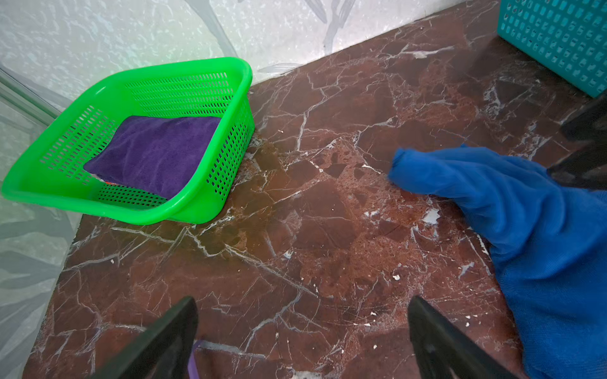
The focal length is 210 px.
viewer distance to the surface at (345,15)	43.6 centimeters.
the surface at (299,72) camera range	44.3 centimeters.
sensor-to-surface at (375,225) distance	25.6 centimeters.
